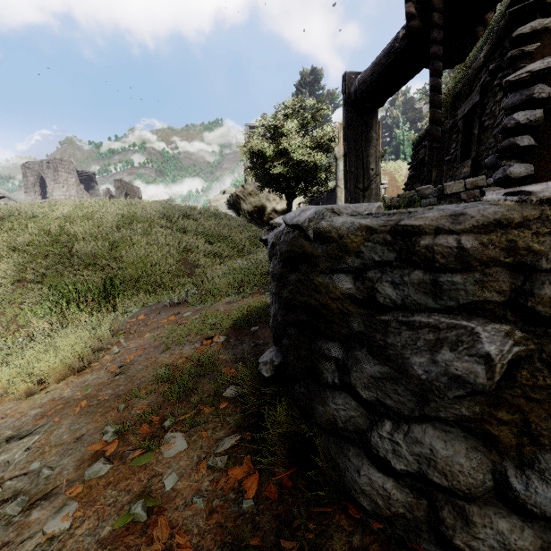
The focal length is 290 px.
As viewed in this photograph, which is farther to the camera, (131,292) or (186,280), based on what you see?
(186,280)

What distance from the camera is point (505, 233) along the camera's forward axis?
0.58 meters

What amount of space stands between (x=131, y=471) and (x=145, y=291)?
4.79 metres

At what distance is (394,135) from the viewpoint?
33755mm

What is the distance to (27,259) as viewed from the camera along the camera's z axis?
648 centimetres

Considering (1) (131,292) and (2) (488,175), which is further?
(1) (131,292)

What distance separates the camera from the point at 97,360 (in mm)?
2820

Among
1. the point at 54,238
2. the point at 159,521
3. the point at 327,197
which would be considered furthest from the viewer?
the point at 327,197

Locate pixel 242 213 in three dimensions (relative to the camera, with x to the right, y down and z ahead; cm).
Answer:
(-292, -560, 2588)

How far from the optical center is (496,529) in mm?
669

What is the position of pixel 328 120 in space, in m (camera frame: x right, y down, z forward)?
(6.61, -19.20, 35.58)

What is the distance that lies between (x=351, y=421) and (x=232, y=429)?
30.2 inches

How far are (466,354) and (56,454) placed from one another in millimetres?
2014

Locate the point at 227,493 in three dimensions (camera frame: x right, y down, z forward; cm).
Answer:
(-18, 83, 109)

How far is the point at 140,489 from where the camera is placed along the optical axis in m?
1.19

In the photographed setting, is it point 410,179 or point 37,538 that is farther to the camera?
point 410,179

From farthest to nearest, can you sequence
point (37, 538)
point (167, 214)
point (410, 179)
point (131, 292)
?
1. point (410, 179)
2. point (167, 214)
3. point (131, 292)
4. point (37, 538)

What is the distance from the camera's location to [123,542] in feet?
3.27

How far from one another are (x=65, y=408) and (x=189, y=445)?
126 centimetres

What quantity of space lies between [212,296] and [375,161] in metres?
2.68

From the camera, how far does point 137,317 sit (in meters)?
4.24

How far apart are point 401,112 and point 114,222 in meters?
38.9

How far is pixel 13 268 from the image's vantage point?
21.3 ft
